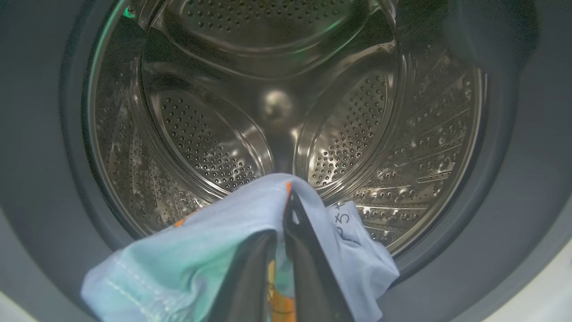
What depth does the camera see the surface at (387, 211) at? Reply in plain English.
The surface at (387, 211) sits 39.8 cm from the camera.
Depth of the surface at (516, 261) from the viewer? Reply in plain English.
From the lens, the surface at (516, 261) is about 14.0 cm away.
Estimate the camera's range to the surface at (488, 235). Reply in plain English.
The surface at (488, 235) is at a depth of 16.3 cm.
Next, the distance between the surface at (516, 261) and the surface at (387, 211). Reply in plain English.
The estimated distance from the surface at (387, 211) to the surface at (516, 261) is 26.0 cm.
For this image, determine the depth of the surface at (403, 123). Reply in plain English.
As far as I can tell, the surface at (403, 123) is 44.0 cm from the camera.
